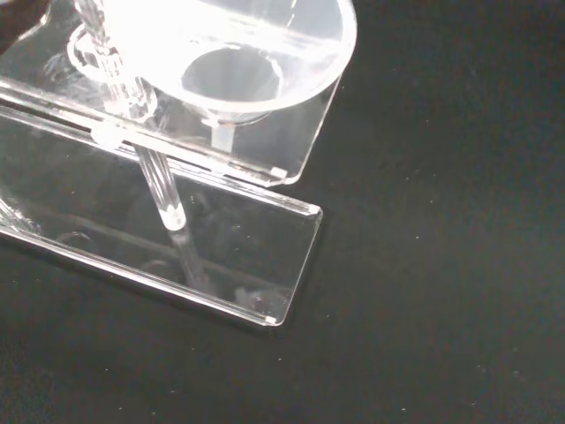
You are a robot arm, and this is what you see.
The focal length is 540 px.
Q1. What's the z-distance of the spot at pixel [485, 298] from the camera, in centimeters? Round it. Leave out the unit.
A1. 38

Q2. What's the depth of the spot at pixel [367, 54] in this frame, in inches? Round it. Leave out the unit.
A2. 19

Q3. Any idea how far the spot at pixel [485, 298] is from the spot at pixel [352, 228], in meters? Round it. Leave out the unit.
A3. 0.10

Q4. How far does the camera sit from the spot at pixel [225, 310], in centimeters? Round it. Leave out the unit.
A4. 37

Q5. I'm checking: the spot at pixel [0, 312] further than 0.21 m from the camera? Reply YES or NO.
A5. YES

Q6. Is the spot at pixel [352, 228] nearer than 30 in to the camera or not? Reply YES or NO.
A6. YES

